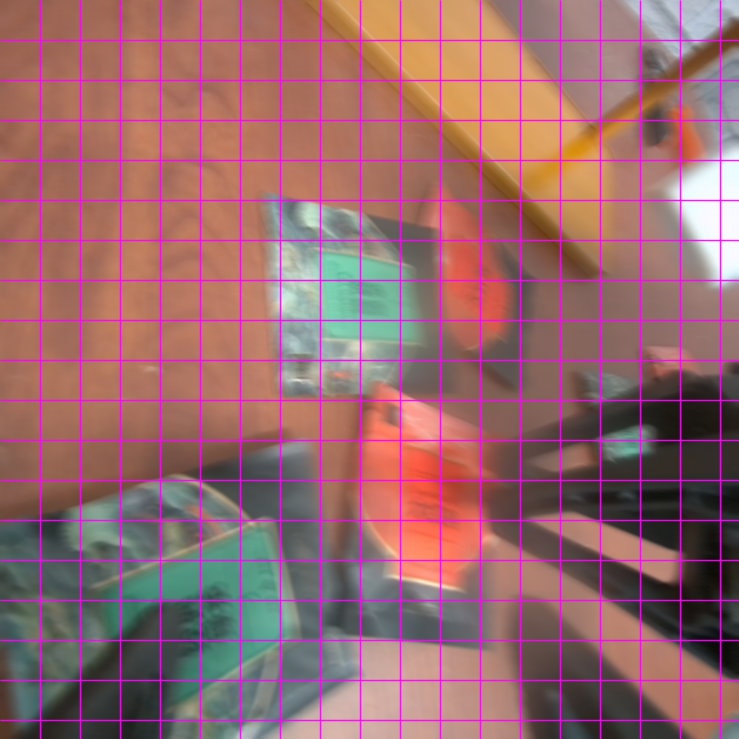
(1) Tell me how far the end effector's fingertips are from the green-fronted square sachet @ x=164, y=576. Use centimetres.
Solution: About 5.9 cm
